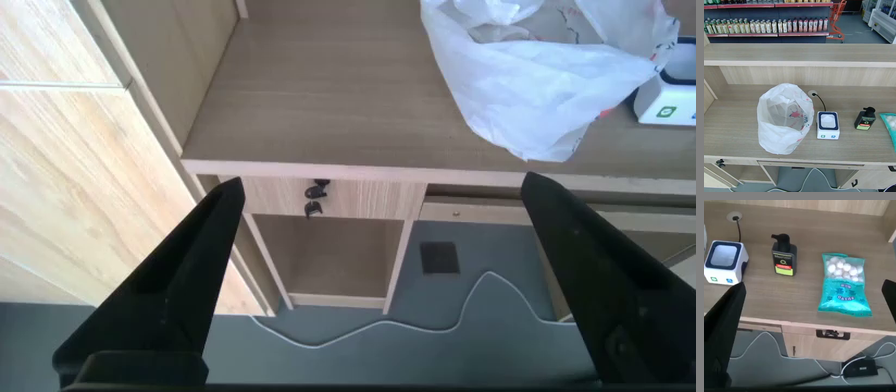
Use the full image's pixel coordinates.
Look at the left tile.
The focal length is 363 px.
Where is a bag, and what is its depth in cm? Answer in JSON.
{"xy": [544, 75], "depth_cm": 39.5}
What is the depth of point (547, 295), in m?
1.098
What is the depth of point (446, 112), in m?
0.506
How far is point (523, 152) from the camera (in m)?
0.441
